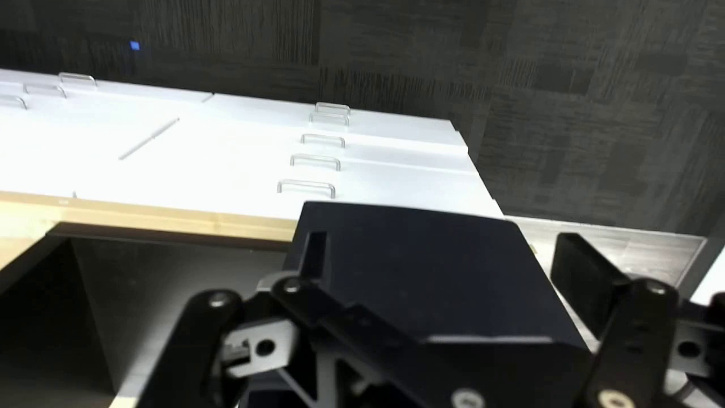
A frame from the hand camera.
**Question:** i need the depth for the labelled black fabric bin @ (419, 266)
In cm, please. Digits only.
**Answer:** 49.7

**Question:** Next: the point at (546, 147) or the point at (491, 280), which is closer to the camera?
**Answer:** point at (491, 280)

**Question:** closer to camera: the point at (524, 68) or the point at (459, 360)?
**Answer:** point at (459, 360)

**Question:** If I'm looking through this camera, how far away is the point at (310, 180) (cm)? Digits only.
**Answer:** 87.5

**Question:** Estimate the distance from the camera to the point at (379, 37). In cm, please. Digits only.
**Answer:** 142.6

